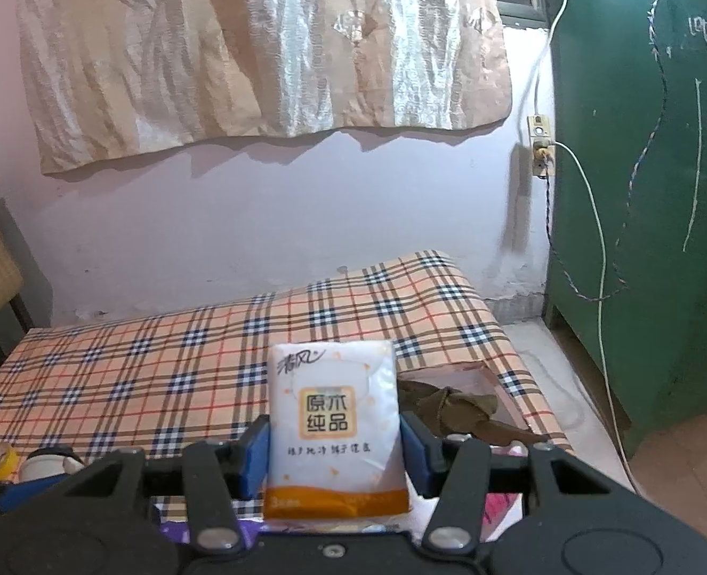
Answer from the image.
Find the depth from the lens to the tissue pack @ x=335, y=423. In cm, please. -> 12.6 cm
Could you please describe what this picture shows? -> A black and blue gripper holds a white and orange packet with Chinese writing in front of a surface covered in plaid cloth, with a curtain, a pale wall and a green panel with hanging cords behind it.
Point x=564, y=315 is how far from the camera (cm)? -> 106.8 cm
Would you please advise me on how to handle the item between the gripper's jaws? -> Please hold it with a light, even grip, so that the soft packet isn't crushed or torn.
